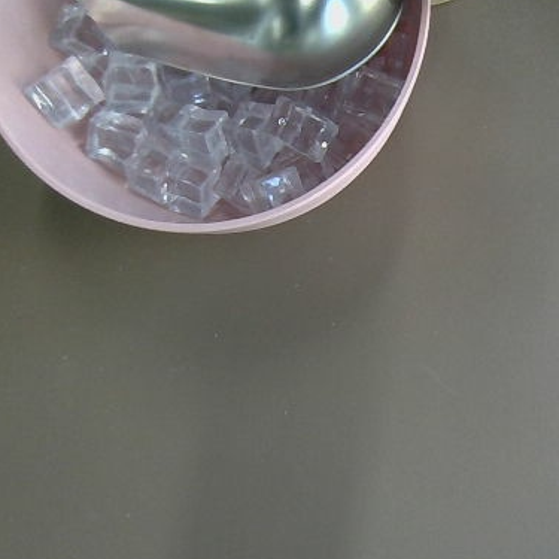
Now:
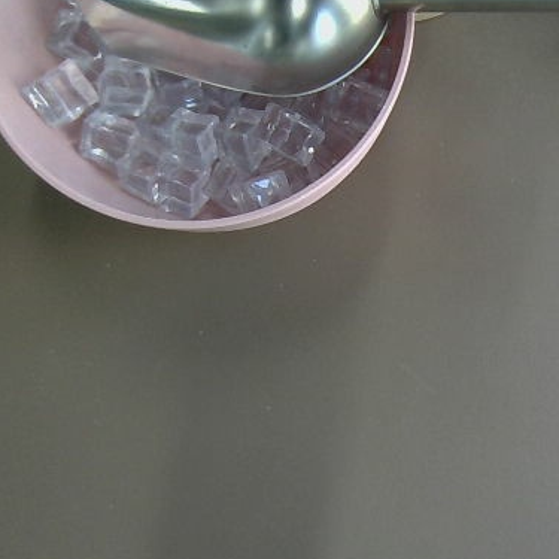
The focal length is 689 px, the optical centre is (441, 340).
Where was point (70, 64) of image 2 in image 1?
[74, 62]
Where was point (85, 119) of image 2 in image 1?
[91, 119]
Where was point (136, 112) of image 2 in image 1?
[143, 110]
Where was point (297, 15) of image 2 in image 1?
[306, 2]
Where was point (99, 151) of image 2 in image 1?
[106, 151]
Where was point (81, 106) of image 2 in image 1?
[86, 105]
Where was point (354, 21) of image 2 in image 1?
[366, 7]
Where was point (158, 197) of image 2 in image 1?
[168, 197]
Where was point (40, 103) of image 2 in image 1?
[44, 103]
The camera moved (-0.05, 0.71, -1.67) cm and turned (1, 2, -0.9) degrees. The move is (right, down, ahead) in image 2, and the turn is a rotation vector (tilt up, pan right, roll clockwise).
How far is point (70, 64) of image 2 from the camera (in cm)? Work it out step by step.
Match in image 1: (74, 62)
Lens distortion: small
Corrected for the turn = (74, 62) rotated by (-1, -2, 0.9) degrees = (50, 65)
Disparity in x = 50 - 70 = -20 px
Pixels from centre = 50 - 441 = -391 px
Depth = (focal length * move right - pixels from centre * move ahead) / disparity = (689 * (-0.05) - (-391) * (-1.67)) / (-20) = (-34.45 - 652.97) / (-20) = -687.42 / (-20) = 34.4 cm
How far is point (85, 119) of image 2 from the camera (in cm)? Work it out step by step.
Match in image 1: (91, 119)
Lens distortion: small
Corrected for the turn = (91, 119) rotated by (-1, -2, 0.9) degrees = (66, 123)
Disparity in x = 66 - 85 = -19 px
Pixels from centre = 66 - 441 = -375 px
Depth = (focal length * move right - pixels from centre * move ahead) / disparity = (689 * (-0.05) - (-375) * (-1.67)) / (-19) = (-34.45 - 626.25) / (-19) = -660.7 / (-19) = 34.8 cm
